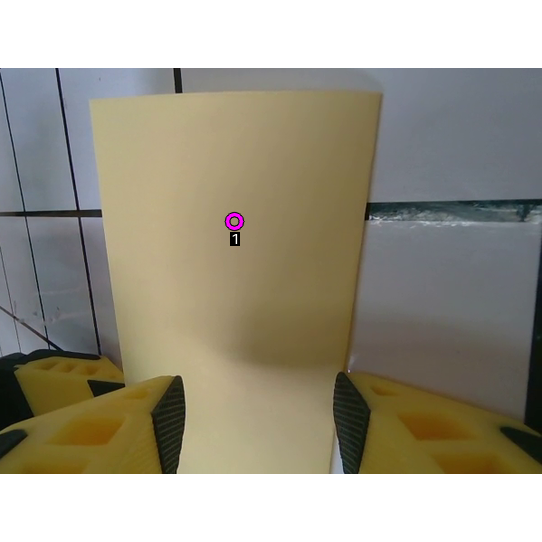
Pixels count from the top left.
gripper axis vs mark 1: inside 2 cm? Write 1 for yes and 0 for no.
0
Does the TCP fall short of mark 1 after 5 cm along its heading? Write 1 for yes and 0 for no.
0
